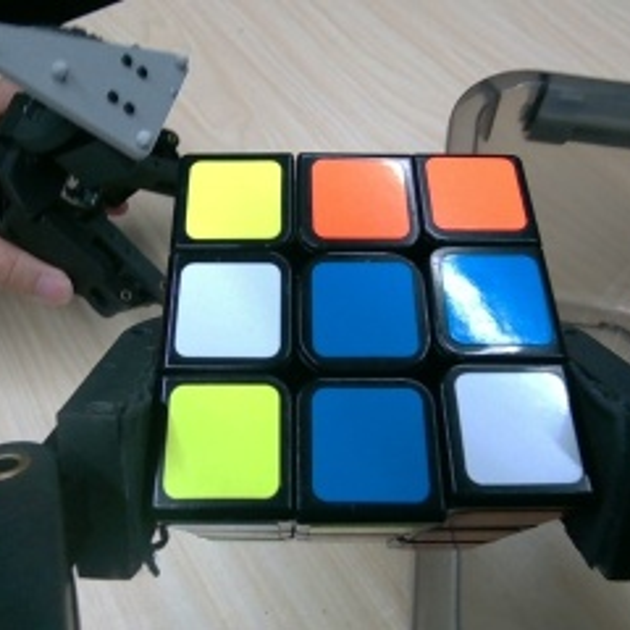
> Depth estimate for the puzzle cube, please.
The puzzle cube lies at roughly 8.1 centimeters from the camera.
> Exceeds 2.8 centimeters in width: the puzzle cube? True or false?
True.
